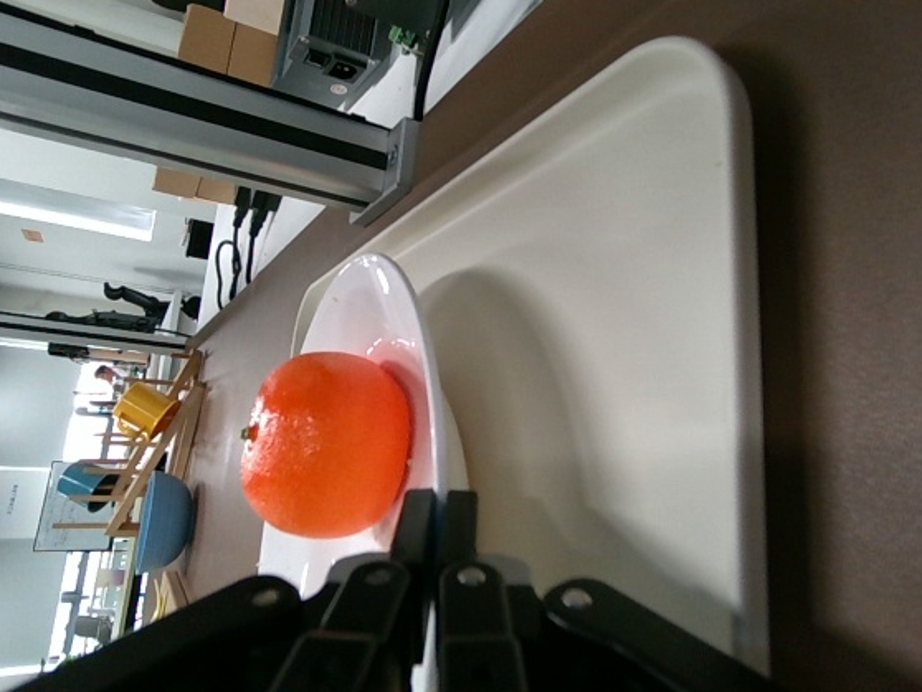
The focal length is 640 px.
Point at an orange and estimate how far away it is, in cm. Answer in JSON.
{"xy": [326, 451], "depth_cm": 22.3}
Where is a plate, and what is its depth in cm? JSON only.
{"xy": [367, 316], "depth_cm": 27.1}
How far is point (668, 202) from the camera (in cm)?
16.3
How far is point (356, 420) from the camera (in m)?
0.23
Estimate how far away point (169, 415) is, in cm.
98.6
